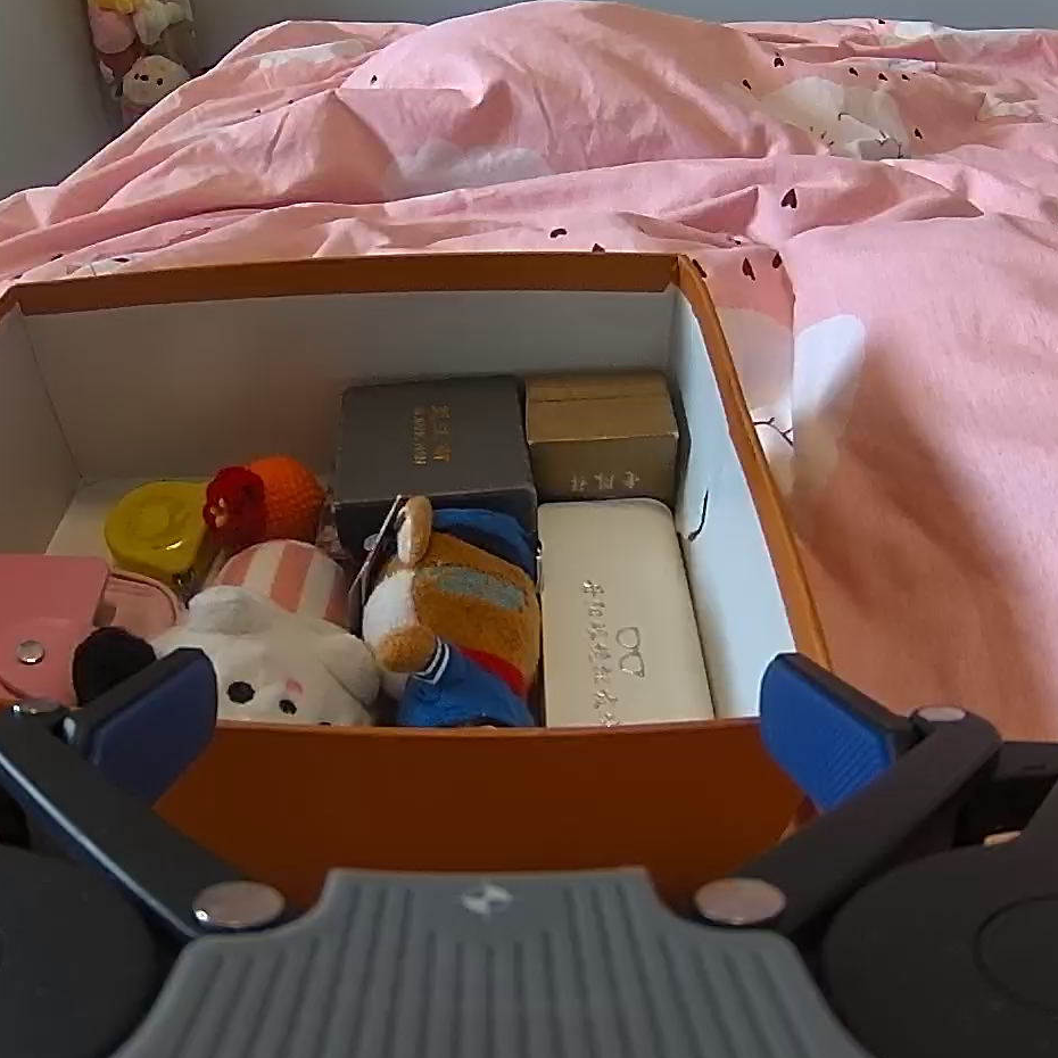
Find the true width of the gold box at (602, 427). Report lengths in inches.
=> 2.3 in
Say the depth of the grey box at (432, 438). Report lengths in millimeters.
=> 327 mm
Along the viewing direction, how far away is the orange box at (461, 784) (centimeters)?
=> 17.4 cm
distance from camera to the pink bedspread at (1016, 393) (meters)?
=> 0.261 m
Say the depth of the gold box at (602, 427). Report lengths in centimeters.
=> 32.9 cm
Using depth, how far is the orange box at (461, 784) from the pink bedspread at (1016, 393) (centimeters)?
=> 23.0 cm
